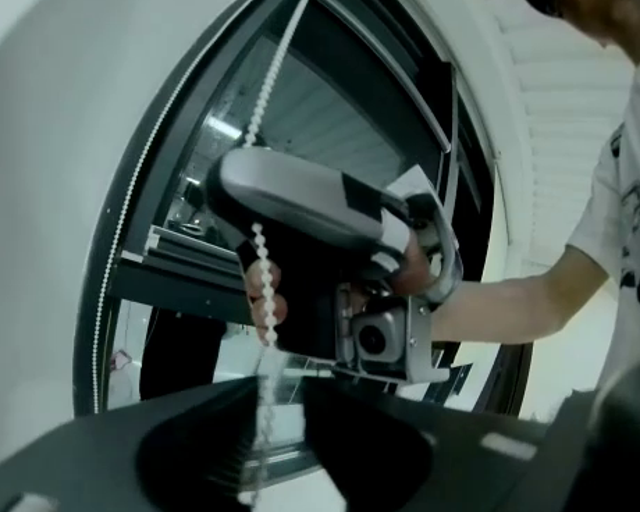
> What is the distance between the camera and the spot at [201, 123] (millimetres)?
274mm
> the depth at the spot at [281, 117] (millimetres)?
383mm
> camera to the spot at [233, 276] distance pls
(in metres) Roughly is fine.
0.33m
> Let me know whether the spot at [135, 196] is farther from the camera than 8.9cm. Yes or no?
yes
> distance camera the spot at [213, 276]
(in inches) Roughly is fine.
12in
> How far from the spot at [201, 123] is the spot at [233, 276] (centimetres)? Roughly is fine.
26cm
